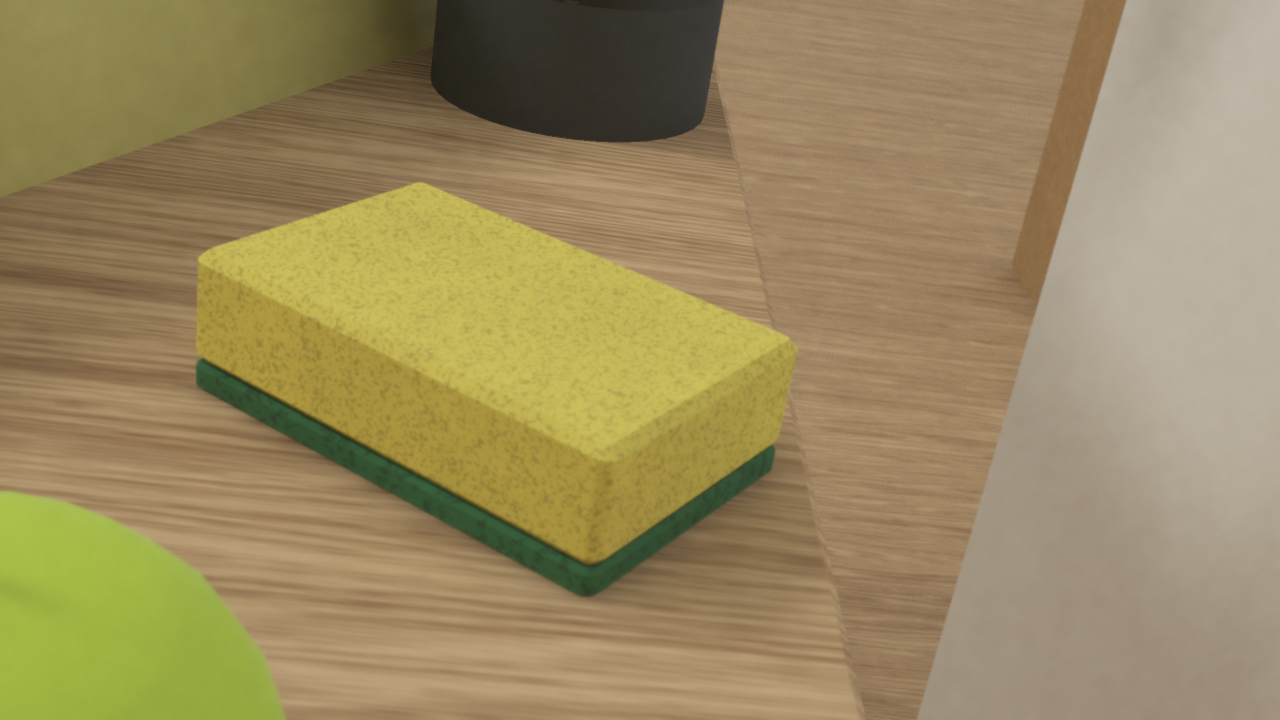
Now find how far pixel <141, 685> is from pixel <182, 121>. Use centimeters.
30.2 cm.
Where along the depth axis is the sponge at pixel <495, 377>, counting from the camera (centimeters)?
26.3 cm.
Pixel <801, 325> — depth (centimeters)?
212.9 cm.
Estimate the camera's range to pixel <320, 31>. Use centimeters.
46.2 cm.
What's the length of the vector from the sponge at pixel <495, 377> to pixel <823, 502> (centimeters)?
148.8 cm.
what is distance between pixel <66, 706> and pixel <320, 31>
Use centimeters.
35.3 cm.
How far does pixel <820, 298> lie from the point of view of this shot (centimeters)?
221.9 cm.
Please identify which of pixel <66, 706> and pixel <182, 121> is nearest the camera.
Pixel <66, 706>.
